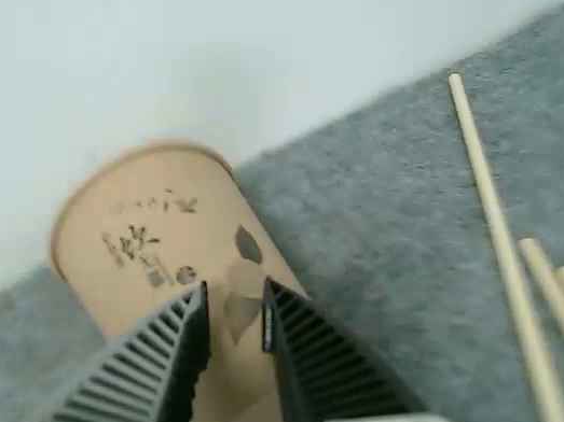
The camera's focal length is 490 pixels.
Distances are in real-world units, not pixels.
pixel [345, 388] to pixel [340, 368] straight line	5 mm
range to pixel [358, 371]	93 mm
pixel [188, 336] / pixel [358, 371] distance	36 mm
